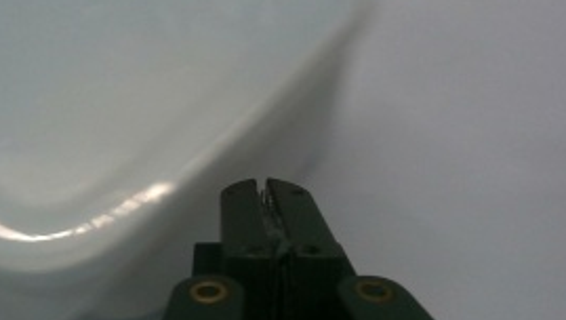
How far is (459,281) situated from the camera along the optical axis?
0.486 feet

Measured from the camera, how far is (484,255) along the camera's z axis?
0.502ft

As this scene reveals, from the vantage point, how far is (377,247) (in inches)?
6.05

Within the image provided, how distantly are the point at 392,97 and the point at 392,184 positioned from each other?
38 mm

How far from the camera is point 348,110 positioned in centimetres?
18.3

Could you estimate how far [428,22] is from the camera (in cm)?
20.7

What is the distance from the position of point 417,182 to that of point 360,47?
6.6cm

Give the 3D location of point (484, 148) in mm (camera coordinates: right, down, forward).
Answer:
(71, -4, 174)

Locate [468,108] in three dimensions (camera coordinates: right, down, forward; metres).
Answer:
(0.068, -0.019, 0.183)

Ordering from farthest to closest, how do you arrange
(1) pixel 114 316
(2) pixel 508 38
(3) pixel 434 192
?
1. (2) pixel 508 38
2. (3) pixel 434 192
3. (1) pixel 114 316

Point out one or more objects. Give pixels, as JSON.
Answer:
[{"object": "container", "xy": [93, 97]}]

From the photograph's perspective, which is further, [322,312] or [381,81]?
[381,81]

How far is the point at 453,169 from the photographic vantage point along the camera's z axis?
0.17 m

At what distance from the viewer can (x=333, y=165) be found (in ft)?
0.56

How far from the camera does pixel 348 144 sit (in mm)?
175

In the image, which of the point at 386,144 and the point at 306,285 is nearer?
the point at 306,285

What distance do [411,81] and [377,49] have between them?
2.1 centimetres
